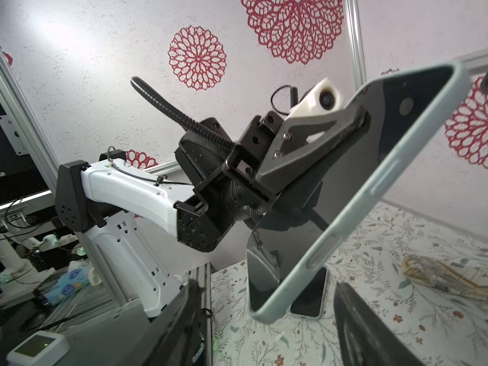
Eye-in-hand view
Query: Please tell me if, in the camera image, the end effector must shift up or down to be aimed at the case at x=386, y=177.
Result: up
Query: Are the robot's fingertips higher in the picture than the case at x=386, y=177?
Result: no
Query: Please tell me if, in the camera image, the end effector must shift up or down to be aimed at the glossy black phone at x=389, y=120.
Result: up
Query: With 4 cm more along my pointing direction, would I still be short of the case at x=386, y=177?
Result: no
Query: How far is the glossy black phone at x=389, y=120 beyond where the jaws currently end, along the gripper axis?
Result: 4.1 cm
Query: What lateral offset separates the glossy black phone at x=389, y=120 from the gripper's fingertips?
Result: 6.2 cm right
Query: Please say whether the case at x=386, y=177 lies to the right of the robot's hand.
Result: yes
